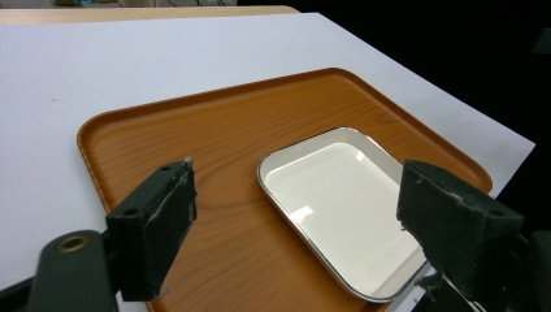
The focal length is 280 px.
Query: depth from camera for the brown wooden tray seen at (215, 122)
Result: 303 millimetres.
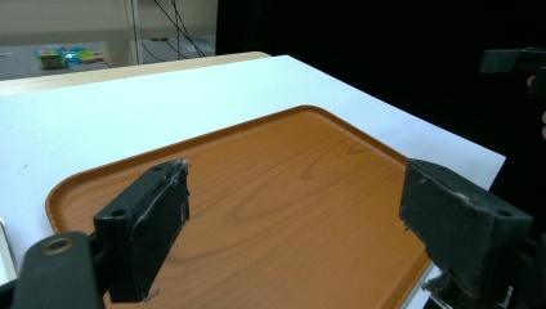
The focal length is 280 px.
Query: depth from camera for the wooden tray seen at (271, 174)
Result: 326 millimetres.
